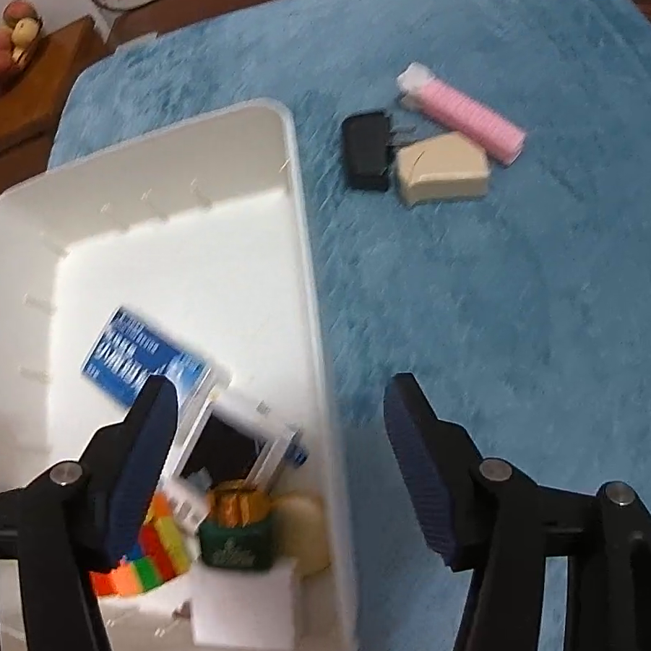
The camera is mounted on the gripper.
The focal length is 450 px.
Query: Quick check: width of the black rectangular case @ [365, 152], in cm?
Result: roughly 3.7 centimetres
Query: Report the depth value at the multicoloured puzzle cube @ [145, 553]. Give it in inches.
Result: Somewhere near 7.5 inches.
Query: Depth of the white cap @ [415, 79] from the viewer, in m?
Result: Depth: 0.305 metres.
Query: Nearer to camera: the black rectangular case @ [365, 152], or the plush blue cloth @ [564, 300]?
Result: The closer one is the plush blue cloth.
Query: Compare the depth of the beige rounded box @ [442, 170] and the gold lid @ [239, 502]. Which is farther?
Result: That would be the beige rounded box.
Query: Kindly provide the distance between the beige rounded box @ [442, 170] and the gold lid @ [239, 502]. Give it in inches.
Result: That's roughly 9.1 inches.
